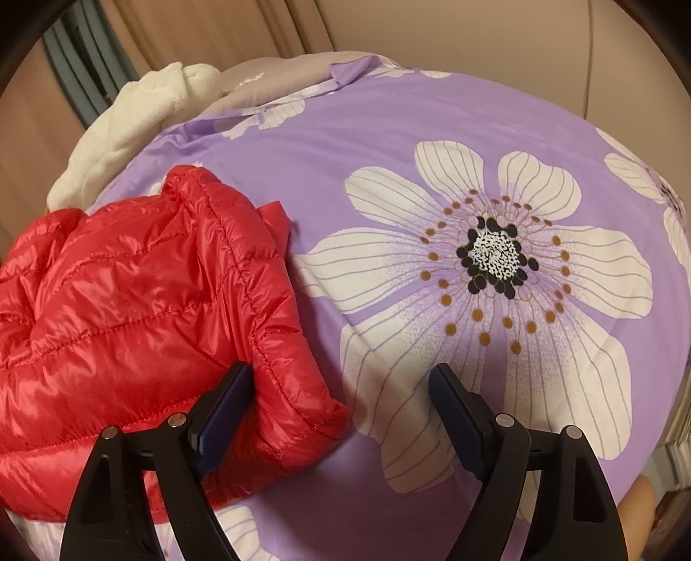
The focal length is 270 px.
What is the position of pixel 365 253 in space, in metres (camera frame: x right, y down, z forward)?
(0.010, -0.023, 0.142)

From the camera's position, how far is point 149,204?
0.14m

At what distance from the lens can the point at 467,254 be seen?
4.92 inches

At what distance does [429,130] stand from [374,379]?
21.4 cm

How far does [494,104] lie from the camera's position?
0.20 m

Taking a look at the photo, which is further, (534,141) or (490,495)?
(534,141)

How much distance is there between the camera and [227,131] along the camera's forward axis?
14.07 inches

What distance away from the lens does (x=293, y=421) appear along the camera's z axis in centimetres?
8.9

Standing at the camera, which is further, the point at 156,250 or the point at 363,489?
the point at 156,250

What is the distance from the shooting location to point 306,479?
9.3 centimetres

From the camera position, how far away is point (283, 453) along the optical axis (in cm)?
8.8

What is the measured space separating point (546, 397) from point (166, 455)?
5.31 inches

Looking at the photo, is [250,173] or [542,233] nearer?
[542,233]

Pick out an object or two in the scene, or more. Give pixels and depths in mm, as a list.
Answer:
- purple floral bedsheet [432,129]: 198 mm

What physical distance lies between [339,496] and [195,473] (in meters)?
0.06

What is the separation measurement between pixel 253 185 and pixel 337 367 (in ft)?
0.63

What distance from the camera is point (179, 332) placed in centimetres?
11.3

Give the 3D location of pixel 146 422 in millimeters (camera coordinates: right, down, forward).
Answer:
(-102, 64, 96)
